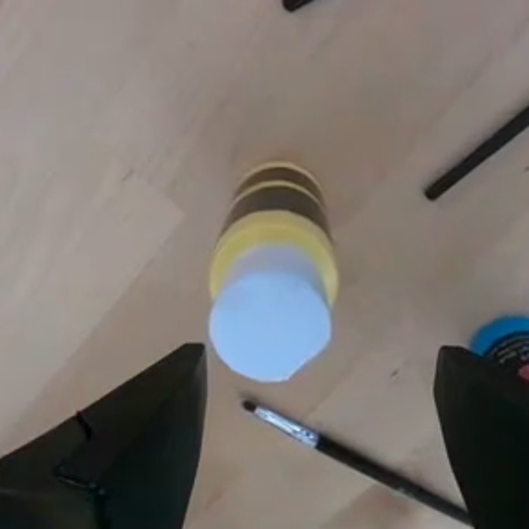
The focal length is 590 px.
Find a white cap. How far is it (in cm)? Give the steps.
Position in the image: (269, 324)
Edges: (269, 246), (269, 380)
Apparent span = 380 - 246 = 134 px
Real span ~ 3.0 cm
Depth = focal length * real span / apparent span = 590 * 3.0 / 134 = 13.2 cm
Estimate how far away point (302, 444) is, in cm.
26.1
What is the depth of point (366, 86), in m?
0.202
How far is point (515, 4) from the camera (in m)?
0.191
